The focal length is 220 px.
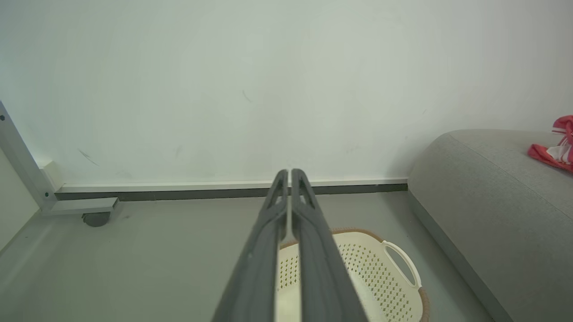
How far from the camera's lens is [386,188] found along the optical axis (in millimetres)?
868

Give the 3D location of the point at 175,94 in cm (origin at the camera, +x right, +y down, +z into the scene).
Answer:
(-28.0, -15.4, 56.1)

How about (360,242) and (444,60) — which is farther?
(444,60)

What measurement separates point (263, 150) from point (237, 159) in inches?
3.51

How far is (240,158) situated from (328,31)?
1.440ft

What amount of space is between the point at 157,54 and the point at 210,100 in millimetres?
157

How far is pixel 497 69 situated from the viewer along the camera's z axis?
0.68 meters

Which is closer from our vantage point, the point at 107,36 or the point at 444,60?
the point at 107,36

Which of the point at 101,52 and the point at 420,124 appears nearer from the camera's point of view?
the point at 101,52

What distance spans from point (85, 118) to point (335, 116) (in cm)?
67.9

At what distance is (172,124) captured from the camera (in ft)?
1.97

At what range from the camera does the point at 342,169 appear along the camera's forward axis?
80.2 centimetres

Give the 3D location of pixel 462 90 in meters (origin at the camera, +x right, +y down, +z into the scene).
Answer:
(0.581, -0.210, 0.699)

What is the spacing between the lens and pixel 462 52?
63.0 centimetres

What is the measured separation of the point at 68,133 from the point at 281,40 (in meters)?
0.61

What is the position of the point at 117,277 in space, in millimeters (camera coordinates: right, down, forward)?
(-406, 300, 514)

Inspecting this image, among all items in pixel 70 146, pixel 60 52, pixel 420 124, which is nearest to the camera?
pixel 60 52

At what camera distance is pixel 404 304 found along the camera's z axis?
0.44 m

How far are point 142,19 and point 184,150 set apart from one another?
0.34 m

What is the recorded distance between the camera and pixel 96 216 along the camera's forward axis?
23.74 inches

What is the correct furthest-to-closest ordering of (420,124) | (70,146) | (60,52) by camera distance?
(420,124)
(70,146)
(60,52)

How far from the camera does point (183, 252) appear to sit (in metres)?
0.59

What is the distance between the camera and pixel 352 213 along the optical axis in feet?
2.52
